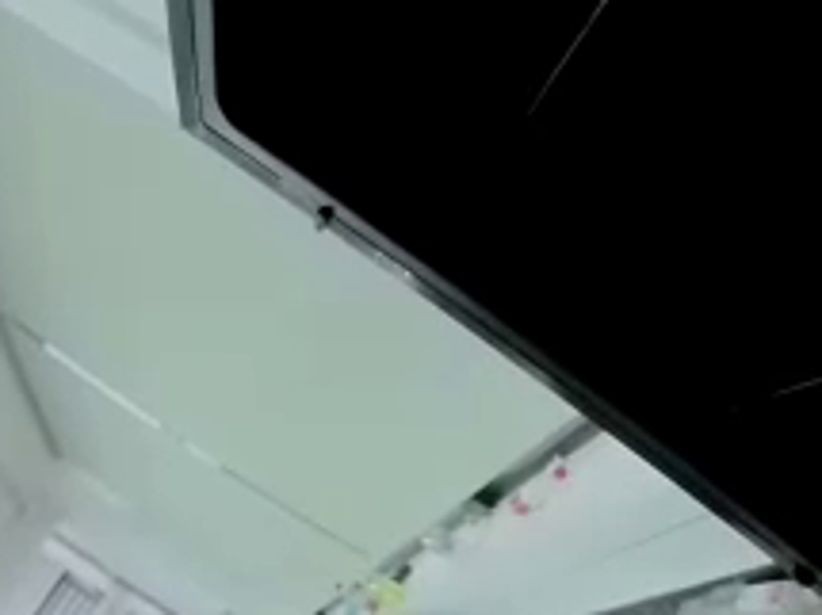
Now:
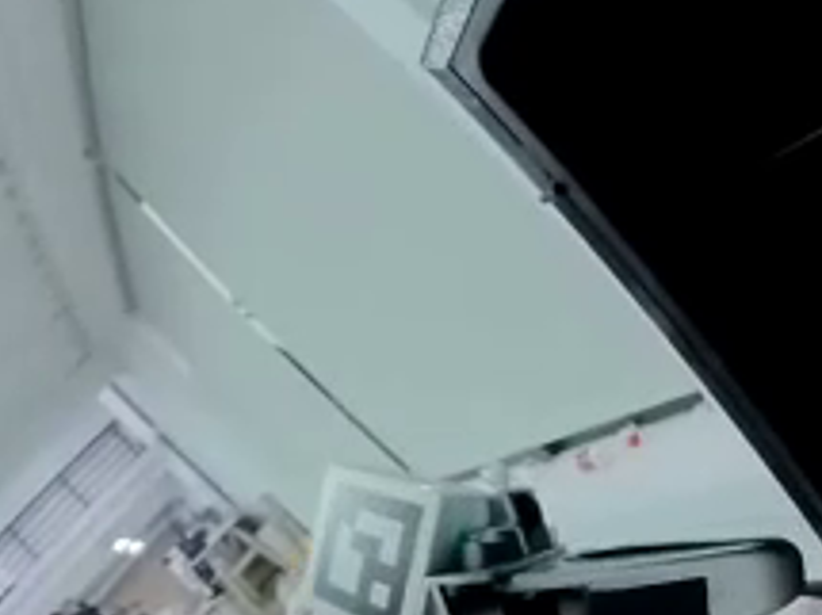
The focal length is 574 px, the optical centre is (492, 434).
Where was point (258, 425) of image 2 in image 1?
[206, 546]
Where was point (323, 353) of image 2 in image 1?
[248, 458]
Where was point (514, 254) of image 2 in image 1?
[398, 316]
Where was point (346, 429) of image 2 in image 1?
[290, 530]
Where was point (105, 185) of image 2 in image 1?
[6, 333]
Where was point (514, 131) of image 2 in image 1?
[271, 168]
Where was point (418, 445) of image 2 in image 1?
[361, 527]
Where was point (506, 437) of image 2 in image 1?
[437, 497]
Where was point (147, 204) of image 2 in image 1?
[50, 345]
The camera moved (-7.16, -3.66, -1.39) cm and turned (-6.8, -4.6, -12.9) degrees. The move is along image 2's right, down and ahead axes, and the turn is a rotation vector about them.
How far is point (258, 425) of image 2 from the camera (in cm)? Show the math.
Match in image 1: (206, 546)
Lens distortion: too large to triangulate
Depth by eye: about 344.7 cm
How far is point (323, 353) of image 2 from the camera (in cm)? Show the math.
Match in image 1: (248, 458)
Lens distortion: too large to triangulate
Depth by eye: about 211.1 cm
